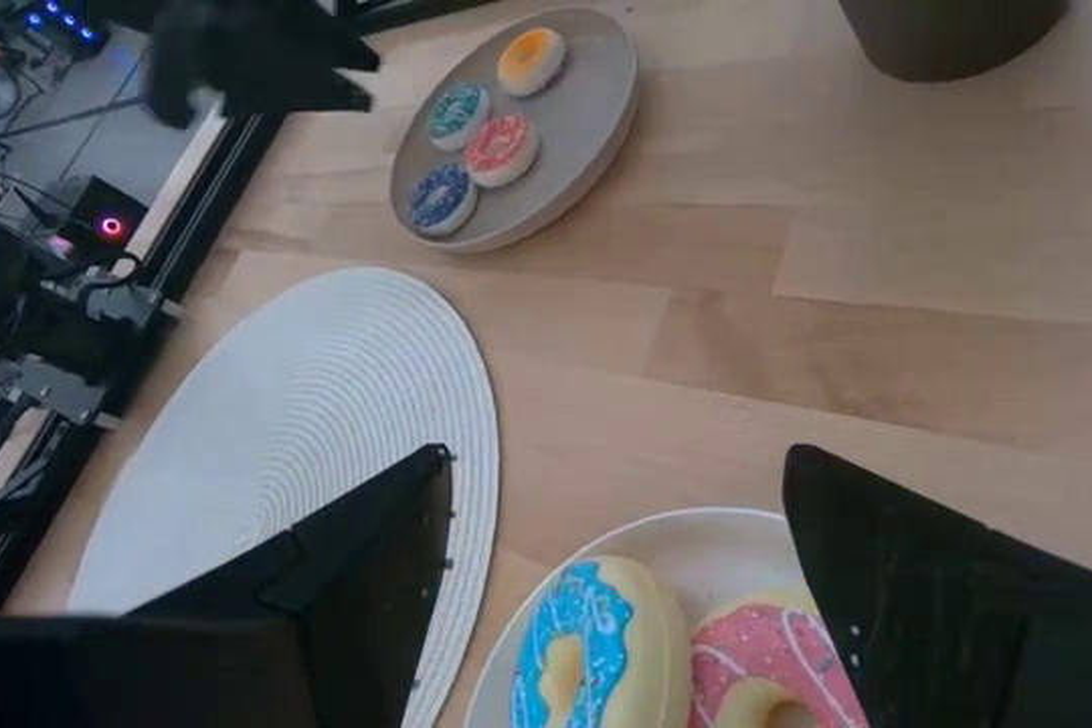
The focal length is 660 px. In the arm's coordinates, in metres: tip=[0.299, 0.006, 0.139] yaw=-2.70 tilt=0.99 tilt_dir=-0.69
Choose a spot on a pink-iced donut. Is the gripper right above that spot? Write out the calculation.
Pink-iced donut: pixel (765, 660)
Where the gripper would land: (849, 600)
Error right in the picture ≈ -0.021 m
Error up in the picture ≈ -0.020 m
Picture right, in the arm's axes = (cos(yaw), sin(yaw)) = (cos(-2.70), sin(-2.70)) = (-0.904, -0.427)
Picture up, in the arm's axes = (-sin(yaw), cos(yaw)) = (0.427, -0.904)
Move = error right · picture right + error up · picture up = -0.021 · (-0.904, -0.427) + (-0.020) · (0.427, -0.904) = (0.010, 0.027) m
Target = tip + move = (0.299, 0.006) + (0.010, 0.027) = (0.309, 0.033) m
Length of the move = √(0.010² + 0.027²) = 0.029 m
Lined up (within 0.02 m)? 0.029 ≥ 0.02, so no
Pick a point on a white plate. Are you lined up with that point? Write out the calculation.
White plate: pixel (716, 549)
Where the gripper would land: (849, 600)
Error right in the picture ≈ -0.039 m
Error up in the picture ≈ 0.020 m
Picture right, in the arm's axes = (cos(yaw), sin(yaw)) = (cos(-2.70), sin(-2.70)) = (-0.904, -0.427)
Picture up, in the arm's axes = (-sin(yaw), cos(yaw)) = (0.427, -0.904)
Move = error right · picture right + error up · picture up = -0.039 · (-0.904, -0.427) + 0.020 · (0.427, -0.904) = (0.044, -0.001) m
Target = tip + move = (0.299, 0.006) + (0.044, -0.001) = (0.343, 0.005) m
Length of the move = √(0.044² + (-0.001)²) = 0.044 m
Lined up (within 0.02 m)? 0.044 ≥ 0.02, so no
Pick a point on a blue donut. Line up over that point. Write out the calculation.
Blue donut: pixel (437, 195)
Where the gripper would land: (849, 600)
Error right in the picture ≈ -0.199 m
Error up in the picture ≈ 0.262 m
Picture right, in the arm's axes = (cos(yaw), sin(yaw)) = (cos(-2.70), sin(-2.70)) = (-0.904, -0.427)
Picture up, in the arm's axes = (-sin(yaw), cos(yaw)) = (0.427, -0.904)
Move = error right · picture right + error up · picture up = -0.199 · (-0.904, -0.427) + 0.262 · (0.427, -0.904) = (0.292, -0.152) m
Target = tip + move = (0.299, 0.006) + (0.292, -0.152) = (0.591, -0.146) m
Length of the move = √(0.292² + (-0.152)²) = 0.329 m
Lined up before moving (within 0.02 m)? 0.329 ≥ 0.02, so no
